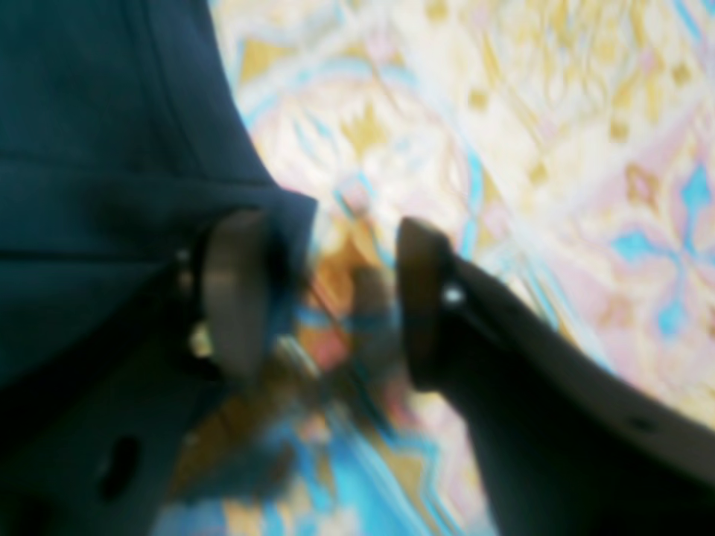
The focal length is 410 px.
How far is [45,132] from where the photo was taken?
0.107 m

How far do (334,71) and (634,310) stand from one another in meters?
0.135

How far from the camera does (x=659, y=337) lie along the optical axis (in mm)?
159

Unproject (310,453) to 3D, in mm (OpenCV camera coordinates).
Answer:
(-16, 60, 131)

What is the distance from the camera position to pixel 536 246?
0.146 meters

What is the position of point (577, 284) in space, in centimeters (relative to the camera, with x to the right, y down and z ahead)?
(7.7, 0.6, 15.0)

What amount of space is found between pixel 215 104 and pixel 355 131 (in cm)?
4.3

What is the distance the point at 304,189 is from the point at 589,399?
95 mm

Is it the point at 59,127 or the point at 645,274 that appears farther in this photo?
the point at 645,274

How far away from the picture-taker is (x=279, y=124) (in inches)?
4.95

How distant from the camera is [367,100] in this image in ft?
0.432

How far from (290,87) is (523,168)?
8.3 cm

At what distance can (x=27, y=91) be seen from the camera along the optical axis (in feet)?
0.342

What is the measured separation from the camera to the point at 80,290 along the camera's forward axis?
0.365 feet

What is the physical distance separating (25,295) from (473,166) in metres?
0.143

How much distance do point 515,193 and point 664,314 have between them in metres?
0.074

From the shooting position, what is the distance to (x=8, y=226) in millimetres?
107

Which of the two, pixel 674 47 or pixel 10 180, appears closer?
pixel 10 180

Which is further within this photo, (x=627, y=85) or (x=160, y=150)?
(x=627, y=85)

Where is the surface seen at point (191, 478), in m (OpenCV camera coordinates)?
(-0.052, 0.066, 0.123)

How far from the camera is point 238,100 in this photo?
0.123 m
